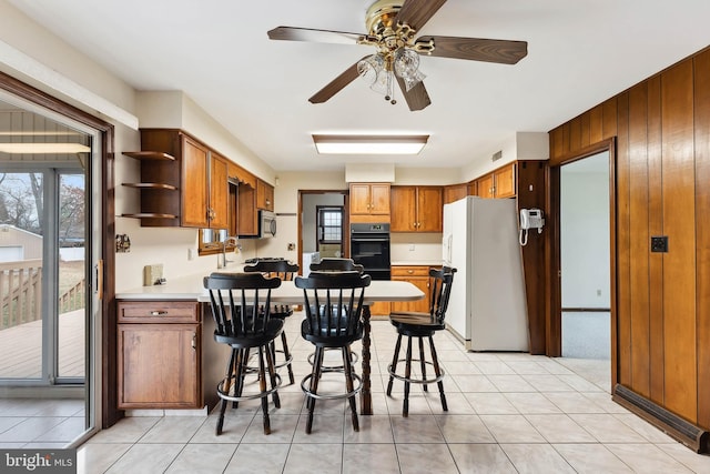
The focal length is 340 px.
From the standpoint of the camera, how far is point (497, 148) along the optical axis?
4117mm

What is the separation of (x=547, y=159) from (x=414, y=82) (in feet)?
8.29

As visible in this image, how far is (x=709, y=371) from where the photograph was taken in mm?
1993

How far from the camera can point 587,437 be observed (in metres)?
2.16

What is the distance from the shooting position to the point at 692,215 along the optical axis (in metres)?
2.10

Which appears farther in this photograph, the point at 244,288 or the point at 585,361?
the point at 585,361

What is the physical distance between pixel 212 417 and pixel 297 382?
0.77m

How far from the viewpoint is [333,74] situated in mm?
2346

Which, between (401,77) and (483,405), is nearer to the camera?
(401,77)

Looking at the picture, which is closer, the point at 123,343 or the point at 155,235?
the point at 123,343

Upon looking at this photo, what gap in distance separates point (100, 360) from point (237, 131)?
2403mm

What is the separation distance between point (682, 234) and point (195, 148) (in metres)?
3.60

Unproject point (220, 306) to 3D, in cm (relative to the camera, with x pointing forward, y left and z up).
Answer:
(211, 85, -44)

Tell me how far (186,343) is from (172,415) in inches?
21.8

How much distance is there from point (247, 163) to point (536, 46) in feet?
10.8

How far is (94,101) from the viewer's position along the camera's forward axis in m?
1.98

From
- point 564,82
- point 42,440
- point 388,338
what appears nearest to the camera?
point 42,440

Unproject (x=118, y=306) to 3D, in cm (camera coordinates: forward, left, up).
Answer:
(230, 163, -48)

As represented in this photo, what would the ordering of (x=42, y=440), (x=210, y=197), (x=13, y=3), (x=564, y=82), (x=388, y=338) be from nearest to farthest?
1. (x=13, y=3)
2. (x=42, y=440)
3. (x=564, y=82)
4. (x=210, y=197)
5. (x=388, y=338)

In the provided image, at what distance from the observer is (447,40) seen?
1.57 m

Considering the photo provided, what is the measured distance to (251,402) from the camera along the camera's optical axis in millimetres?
2604

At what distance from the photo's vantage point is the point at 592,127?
9.69 feet

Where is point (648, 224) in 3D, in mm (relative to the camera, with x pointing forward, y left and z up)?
(2414, -2110, 88)
